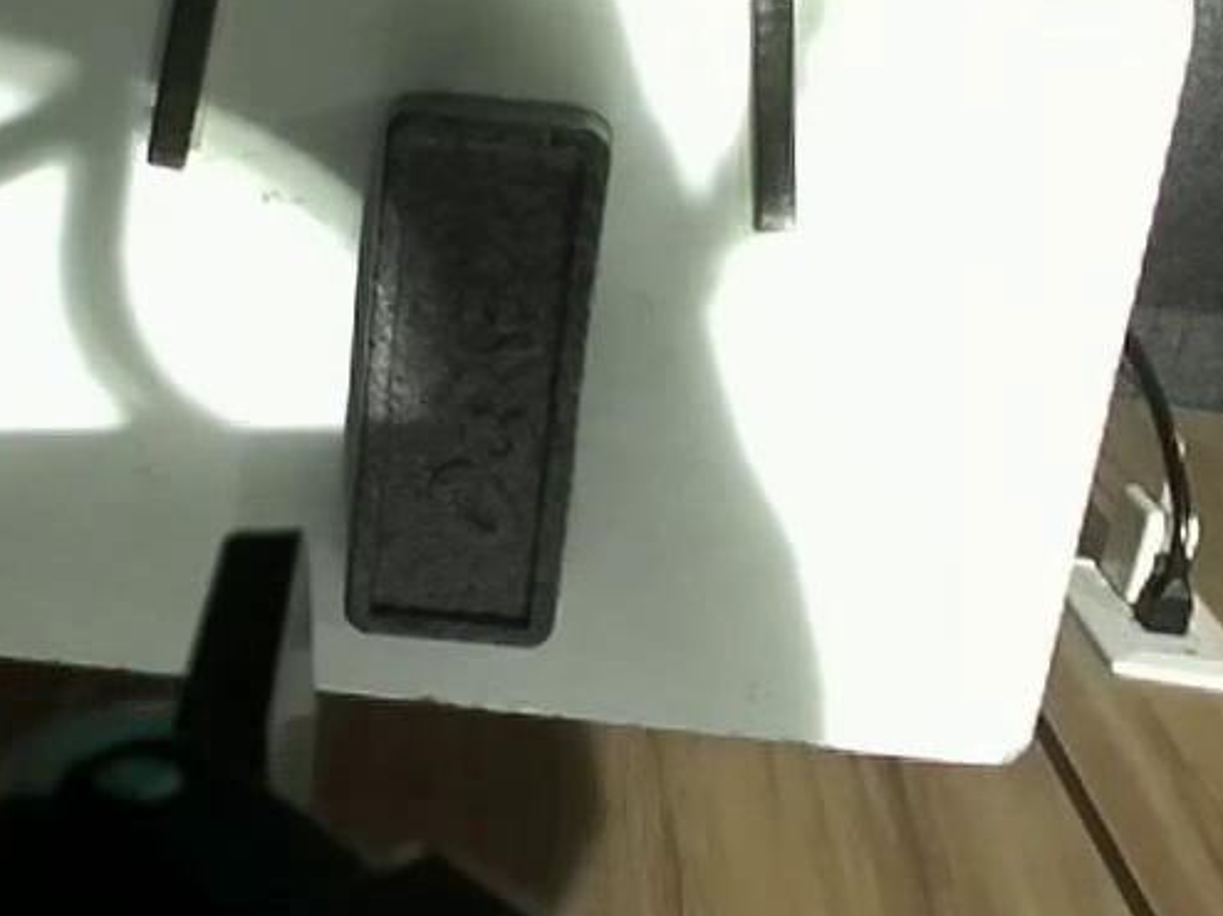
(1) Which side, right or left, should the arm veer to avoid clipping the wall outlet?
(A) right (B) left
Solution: B
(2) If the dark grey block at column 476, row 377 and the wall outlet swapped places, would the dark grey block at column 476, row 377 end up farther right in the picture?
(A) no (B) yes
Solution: B
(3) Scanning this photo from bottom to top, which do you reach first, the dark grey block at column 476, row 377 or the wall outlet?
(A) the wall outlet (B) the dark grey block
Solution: A
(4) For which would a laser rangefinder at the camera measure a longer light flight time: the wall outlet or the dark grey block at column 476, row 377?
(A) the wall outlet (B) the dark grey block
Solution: A
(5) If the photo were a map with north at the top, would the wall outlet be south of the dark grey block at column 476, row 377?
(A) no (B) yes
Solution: B
